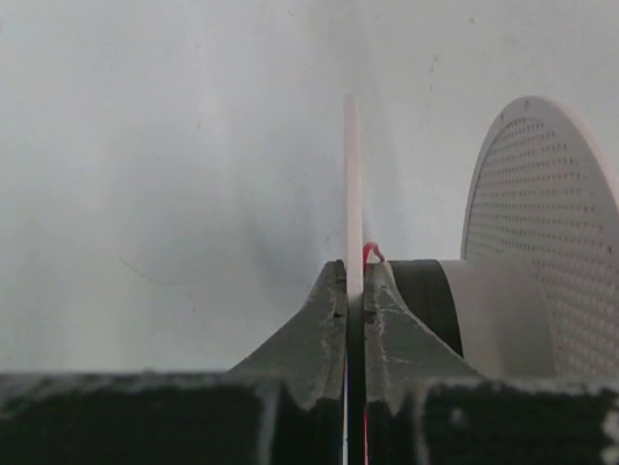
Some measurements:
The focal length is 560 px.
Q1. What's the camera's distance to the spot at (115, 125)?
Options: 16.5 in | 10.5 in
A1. 16.5 in

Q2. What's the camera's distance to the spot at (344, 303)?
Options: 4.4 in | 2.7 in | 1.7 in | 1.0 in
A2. 4.4 in

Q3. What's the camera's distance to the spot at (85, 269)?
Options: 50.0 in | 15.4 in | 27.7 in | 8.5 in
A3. 15.4 in

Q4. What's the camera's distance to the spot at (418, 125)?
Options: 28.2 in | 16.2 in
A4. 16.2 in

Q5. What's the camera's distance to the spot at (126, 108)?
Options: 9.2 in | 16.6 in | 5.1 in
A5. 16.6 in

